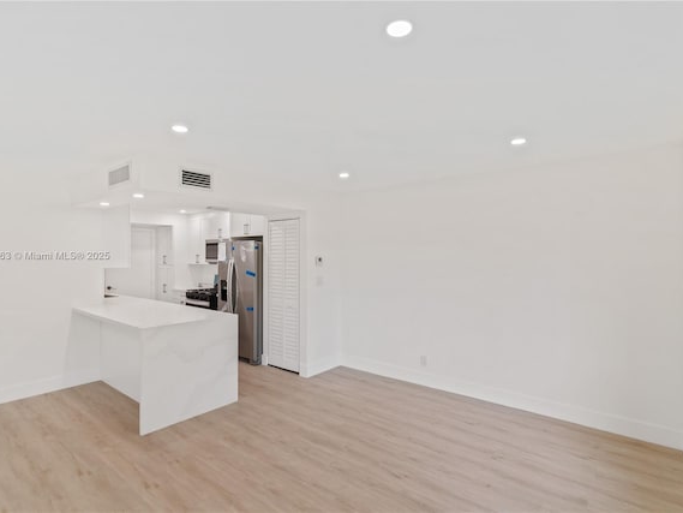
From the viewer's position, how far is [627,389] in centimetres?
303

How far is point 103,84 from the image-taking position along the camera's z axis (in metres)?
1.88

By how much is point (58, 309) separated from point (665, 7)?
548 centimetres

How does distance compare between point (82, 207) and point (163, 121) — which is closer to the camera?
point (163, 121)

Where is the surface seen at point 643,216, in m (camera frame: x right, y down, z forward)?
(2.45, -0.32, 2.98)

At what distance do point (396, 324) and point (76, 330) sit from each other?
382cm

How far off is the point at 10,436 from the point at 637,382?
520 centimetres

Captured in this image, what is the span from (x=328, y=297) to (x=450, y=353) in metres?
1.69

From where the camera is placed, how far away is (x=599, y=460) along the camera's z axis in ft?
8.85

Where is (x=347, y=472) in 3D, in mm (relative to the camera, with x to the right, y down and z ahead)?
(41, 1511, 2559)

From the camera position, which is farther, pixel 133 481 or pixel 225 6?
pixel 133 481

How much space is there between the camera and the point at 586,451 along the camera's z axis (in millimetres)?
2828

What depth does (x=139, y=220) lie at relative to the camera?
19.5 feet

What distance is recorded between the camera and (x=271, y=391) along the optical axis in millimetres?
4082

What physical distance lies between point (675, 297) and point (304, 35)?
3.29 m

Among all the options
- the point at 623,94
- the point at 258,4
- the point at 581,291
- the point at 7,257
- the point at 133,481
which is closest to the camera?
the point at 258,4

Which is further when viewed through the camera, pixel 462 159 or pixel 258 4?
pixel 462 159

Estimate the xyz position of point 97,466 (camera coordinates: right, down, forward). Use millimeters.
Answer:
(-1735, 1495, 2594)

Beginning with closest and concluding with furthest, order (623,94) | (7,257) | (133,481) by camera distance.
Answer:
(623,94) < (133,481) < (7,257)

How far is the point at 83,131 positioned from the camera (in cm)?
258

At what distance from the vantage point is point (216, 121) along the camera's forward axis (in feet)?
7.82

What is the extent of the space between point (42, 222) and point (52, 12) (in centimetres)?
362

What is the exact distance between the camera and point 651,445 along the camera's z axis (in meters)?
2.89
